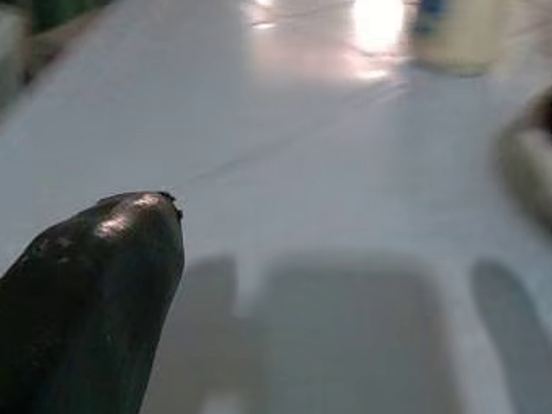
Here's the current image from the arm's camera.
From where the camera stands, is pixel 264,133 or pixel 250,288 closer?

pixel 250,288

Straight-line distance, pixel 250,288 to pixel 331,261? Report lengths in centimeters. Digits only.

2.7

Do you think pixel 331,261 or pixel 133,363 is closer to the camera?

pixel 133,363

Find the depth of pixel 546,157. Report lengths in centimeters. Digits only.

20.5

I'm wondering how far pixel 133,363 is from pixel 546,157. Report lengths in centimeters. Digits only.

16.4

